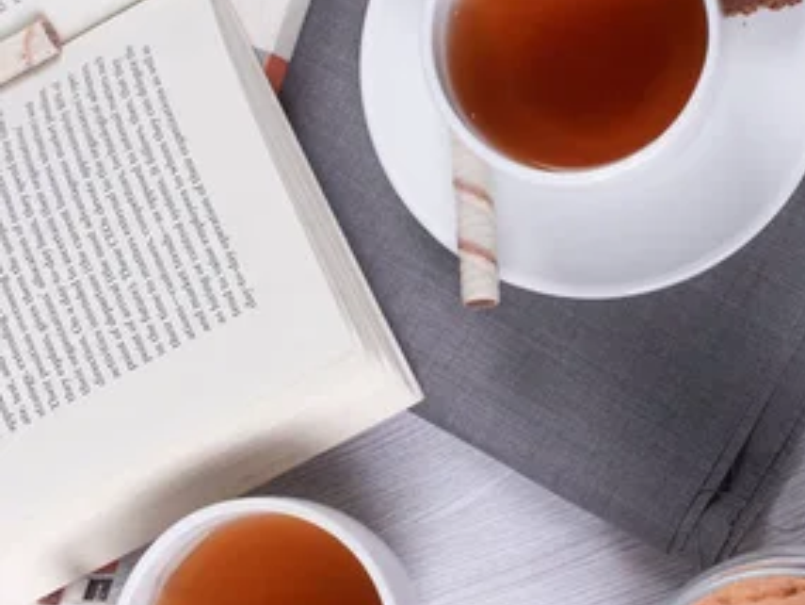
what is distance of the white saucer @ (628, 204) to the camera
0.766 m or so.
